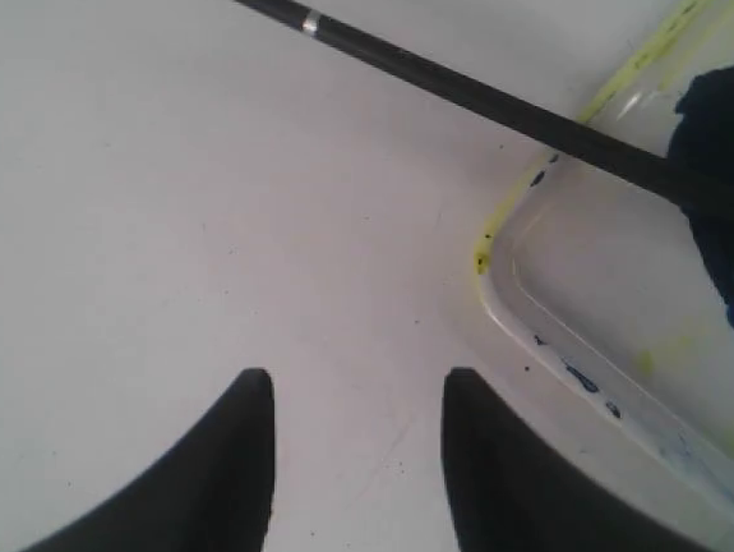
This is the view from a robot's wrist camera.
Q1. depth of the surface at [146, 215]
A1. 10.3 in.

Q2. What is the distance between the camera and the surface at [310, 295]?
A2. 9.9 in.

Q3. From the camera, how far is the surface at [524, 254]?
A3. 9.8 in.

